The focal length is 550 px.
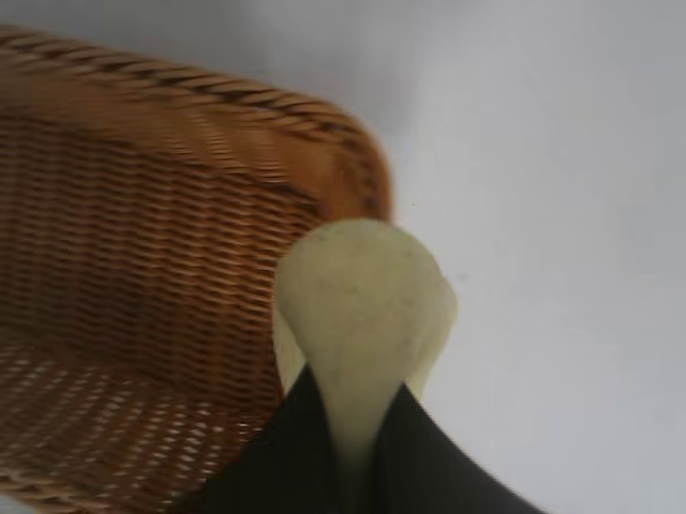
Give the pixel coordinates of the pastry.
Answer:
[366,299]

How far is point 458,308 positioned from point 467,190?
66 mm

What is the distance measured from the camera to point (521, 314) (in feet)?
0.976

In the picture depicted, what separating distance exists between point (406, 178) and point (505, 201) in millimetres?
55

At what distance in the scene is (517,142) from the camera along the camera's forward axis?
0.300 meters

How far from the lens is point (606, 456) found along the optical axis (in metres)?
0.287

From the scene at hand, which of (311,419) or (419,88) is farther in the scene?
(419,88)

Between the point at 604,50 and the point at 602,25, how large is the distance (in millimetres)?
14

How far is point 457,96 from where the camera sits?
305 millimetres

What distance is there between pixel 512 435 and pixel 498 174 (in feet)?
0.459

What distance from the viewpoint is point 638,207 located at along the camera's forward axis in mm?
293

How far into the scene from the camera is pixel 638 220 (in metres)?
0.293

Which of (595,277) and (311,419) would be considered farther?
(595,277)

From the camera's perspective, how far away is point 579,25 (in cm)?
29.7

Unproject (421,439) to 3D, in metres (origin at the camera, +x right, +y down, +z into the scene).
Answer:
(0.011, 0.029, 0.082)

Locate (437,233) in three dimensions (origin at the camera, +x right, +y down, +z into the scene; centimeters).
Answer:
(5.1, -0.6, 30.5)

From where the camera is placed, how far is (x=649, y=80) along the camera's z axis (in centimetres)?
29.1
